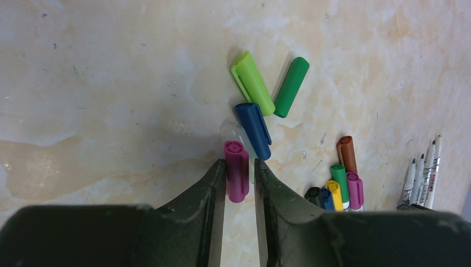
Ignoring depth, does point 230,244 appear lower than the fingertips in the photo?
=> yes
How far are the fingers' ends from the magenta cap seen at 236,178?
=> 0.9 centimetres
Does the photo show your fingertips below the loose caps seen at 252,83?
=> yes
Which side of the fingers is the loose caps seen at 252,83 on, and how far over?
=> 0.8 centimetres right
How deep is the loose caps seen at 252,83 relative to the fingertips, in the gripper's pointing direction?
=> 3.4 centimetres
